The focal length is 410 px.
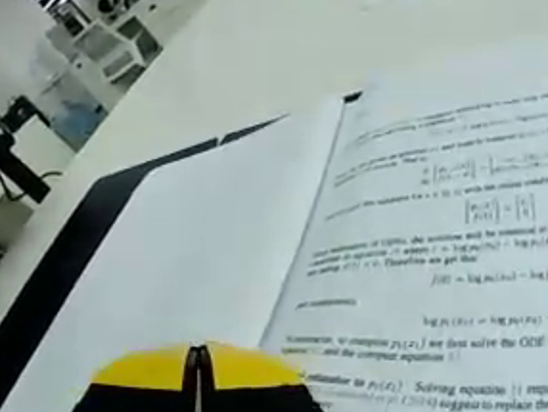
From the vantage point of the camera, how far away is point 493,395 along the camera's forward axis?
81 millimetres

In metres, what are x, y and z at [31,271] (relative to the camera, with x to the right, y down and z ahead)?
(-0.228, 0.068, 0.334)

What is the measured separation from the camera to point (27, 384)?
0.660 ft

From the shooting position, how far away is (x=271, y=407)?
83 mm

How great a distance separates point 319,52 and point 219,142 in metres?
0.100

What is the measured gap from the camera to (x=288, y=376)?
9.5 cm

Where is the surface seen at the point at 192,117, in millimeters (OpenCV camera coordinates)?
(-71, -78, 348)

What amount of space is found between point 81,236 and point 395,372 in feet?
0.950

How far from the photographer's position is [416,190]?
0.139m

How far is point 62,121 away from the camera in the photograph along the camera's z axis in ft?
11.283

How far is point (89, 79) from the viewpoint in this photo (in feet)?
10.075

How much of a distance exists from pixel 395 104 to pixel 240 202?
0.090 m

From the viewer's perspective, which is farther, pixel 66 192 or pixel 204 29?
pixel 204 29

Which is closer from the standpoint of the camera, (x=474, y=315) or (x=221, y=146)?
(x=474, y=315)

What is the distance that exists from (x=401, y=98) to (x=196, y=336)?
137 mm

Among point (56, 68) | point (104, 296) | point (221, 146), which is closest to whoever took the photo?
point (104, 296)

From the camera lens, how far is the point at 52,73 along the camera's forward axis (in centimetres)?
350.3

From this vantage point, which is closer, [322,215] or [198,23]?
[322,215]

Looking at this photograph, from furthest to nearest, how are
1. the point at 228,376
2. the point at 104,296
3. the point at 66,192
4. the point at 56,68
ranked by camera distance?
1. the point at 56,68
2. the point at 66,192
3. the point at 104,296
4. the point at 228,376

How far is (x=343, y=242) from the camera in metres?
0.145

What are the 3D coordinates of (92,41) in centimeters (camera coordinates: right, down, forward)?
(-139.9, -131.0, 278.2)

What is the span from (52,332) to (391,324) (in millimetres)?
217

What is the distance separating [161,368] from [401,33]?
233mm
